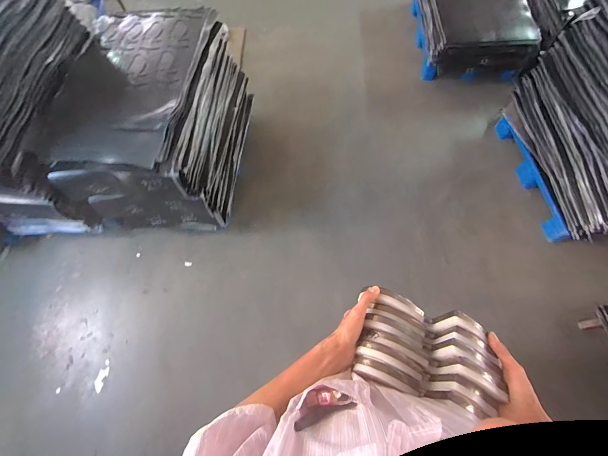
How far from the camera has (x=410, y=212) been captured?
1748 millimetres

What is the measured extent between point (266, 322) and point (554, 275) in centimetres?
148.3

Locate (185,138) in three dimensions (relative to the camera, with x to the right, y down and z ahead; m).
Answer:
(-0.497, -0.373, 1.270)

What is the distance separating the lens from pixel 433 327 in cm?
55.2

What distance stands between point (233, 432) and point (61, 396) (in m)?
1.703

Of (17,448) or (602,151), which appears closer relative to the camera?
(602,151)

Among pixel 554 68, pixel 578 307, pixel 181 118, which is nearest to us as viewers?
pixel 181 118

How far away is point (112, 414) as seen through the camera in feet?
4.717

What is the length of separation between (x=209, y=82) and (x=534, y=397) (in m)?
1.613

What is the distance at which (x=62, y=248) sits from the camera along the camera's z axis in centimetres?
177.8

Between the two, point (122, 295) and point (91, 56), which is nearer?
point (91, 56)

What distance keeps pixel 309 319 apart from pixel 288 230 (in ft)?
1.638

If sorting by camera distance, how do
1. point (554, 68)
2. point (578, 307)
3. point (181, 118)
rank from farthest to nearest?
1. point (554, 68)
2. point (578, 307)
3. point (181, 118)

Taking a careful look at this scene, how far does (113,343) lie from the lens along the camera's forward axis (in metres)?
1.583

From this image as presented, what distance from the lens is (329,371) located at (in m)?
0.490

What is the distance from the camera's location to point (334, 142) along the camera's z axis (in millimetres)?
1984

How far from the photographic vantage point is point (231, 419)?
1.294ft

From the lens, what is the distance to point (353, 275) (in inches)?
64.12

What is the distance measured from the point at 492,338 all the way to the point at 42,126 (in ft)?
5.771

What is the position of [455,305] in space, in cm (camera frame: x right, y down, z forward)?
(75.9, 38.6, 152.0)

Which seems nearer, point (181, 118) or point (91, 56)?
point (181, 118)

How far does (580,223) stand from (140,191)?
2.004 m

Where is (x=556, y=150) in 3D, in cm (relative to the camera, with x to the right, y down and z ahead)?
(127.8, -39.3, 153.8)
